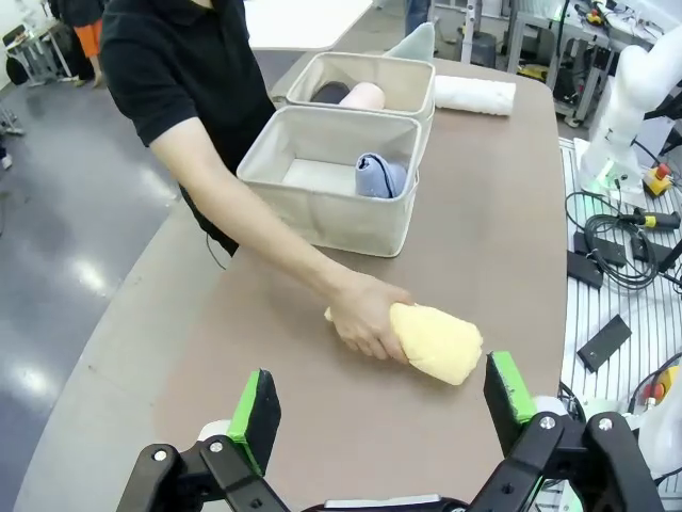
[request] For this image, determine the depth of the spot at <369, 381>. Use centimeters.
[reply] 55.3 cm.
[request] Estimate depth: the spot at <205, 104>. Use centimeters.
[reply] 68.2 cm.
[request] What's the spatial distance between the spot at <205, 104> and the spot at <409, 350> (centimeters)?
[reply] 58.3 cm.
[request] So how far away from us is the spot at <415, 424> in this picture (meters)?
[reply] 0.512 m.
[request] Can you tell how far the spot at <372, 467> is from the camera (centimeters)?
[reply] 48.2 cm.
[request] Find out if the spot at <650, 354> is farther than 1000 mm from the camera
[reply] No.
